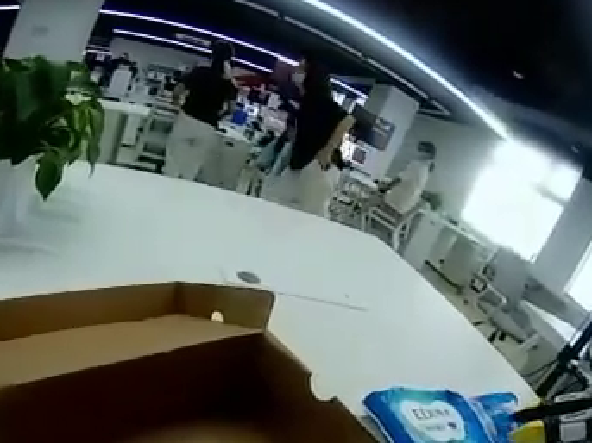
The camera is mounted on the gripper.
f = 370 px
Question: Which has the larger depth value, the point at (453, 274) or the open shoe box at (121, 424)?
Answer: It's the point at (453, 274).

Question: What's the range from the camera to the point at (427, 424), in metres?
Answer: Around 0.352 m.

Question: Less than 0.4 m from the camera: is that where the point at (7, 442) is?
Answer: Yes.

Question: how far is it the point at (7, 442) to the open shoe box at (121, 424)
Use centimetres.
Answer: That's roughly 9.9 cm.

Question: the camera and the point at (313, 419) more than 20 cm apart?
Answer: Yes.

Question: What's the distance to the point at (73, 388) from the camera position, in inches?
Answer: Maybe 7.4 in.

